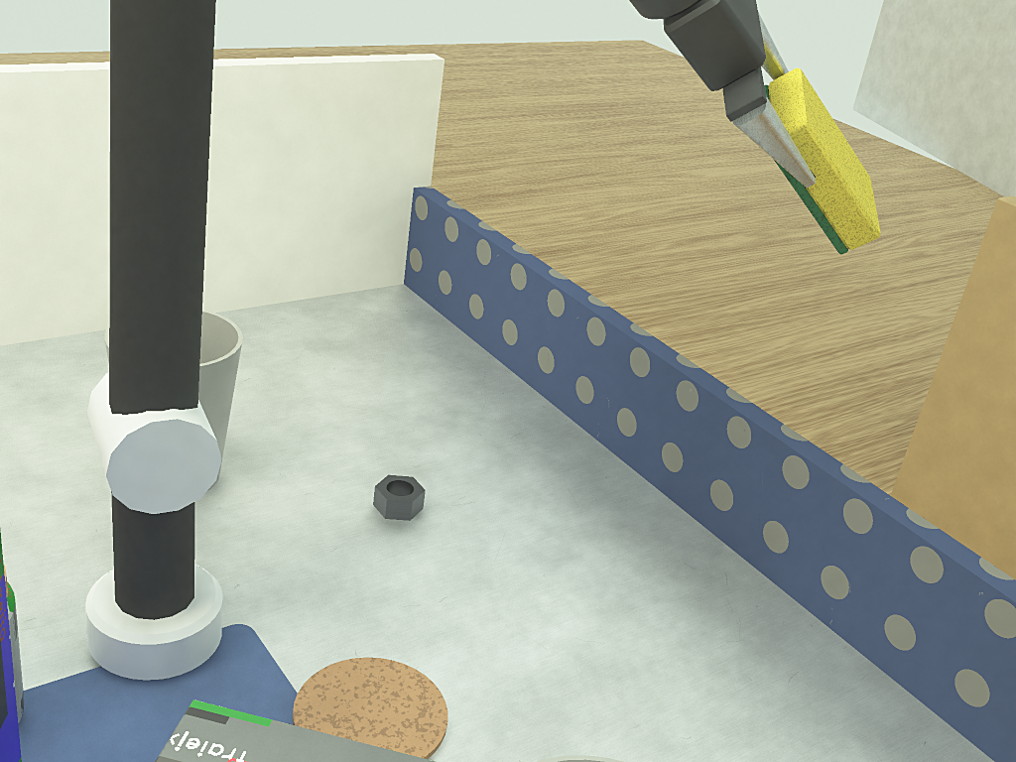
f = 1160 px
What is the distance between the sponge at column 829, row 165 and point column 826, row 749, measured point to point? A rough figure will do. 35 cm.
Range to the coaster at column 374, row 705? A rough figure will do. 67 cm.
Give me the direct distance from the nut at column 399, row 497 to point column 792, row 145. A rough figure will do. 37 cm.
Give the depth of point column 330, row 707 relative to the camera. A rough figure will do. 67 cm.
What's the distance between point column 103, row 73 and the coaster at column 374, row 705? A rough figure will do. 55 cm.
